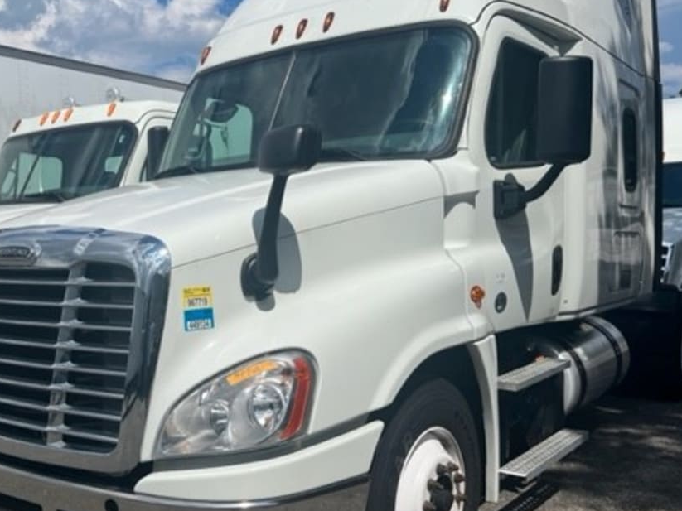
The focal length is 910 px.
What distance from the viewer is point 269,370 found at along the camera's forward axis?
3.09 meters

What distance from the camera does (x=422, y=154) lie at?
14.0ft

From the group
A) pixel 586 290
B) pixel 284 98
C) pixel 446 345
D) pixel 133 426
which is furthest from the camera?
pixel 586 290

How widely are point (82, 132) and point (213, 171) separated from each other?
3.83 m

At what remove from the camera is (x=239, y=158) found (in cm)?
471

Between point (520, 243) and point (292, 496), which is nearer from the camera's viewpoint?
point (292, 496)

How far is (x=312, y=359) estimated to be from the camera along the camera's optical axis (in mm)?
3156

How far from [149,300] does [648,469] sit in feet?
14.0

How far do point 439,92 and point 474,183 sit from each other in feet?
1.54

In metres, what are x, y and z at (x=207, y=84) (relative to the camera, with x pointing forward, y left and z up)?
(5.34, 0.78, 1.00)

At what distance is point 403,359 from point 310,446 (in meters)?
0.60

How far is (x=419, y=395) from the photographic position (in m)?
3.72

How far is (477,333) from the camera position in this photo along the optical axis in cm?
410

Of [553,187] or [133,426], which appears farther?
[553,187]

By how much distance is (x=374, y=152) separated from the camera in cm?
432

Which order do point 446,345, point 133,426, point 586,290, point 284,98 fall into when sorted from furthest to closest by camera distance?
1. point 586,290
2. point 284,98
3. point 446,345
4. point 133,426

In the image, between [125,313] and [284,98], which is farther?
[284,98]

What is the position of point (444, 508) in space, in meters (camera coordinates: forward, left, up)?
(3.82, -0.44, -1.07)

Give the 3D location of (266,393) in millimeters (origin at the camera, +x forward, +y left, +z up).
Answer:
(3075, 255, -473)

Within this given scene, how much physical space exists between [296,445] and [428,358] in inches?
37.1

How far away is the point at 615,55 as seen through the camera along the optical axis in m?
6.23

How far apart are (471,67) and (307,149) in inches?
58.4

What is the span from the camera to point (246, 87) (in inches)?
197
